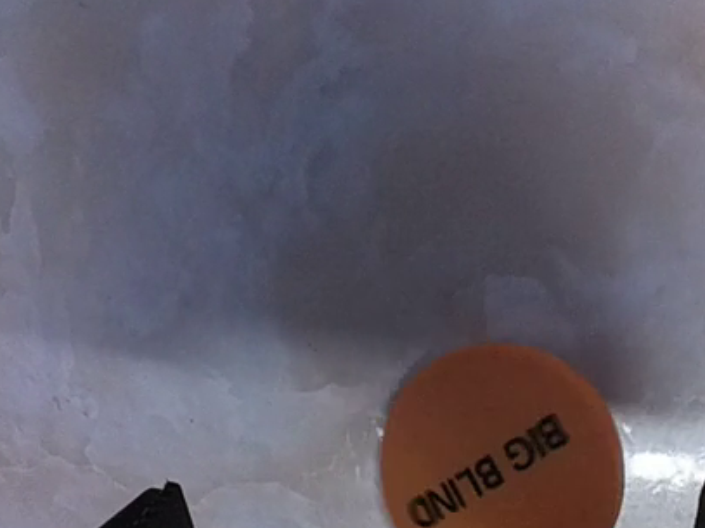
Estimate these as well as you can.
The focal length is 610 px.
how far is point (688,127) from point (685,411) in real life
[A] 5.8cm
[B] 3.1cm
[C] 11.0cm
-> [A]
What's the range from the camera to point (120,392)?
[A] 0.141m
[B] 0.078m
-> [A]
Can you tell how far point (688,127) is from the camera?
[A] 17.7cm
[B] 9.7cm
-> [B]
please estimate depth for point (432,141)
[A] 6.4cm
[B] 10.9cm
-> [B]
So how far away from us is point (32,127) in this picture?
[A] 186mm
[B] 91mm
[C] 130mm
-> [C]
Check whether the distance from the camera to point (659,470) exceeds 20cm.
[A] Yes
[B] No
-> [B]
